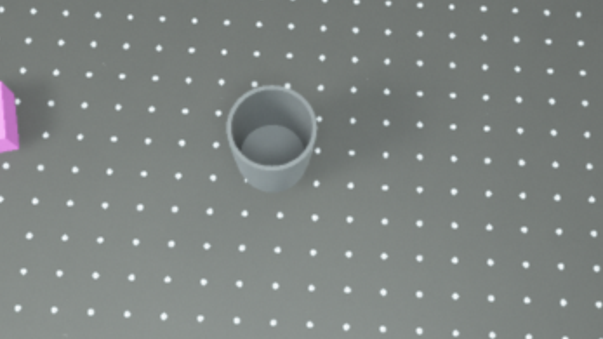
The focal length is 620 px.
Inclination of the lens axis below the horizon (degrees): 73
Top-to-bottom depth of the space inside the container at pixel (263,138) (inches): 1.9
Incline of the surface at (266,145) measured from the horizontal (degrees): 0
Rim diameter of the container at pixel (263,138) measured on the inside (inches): 1.7
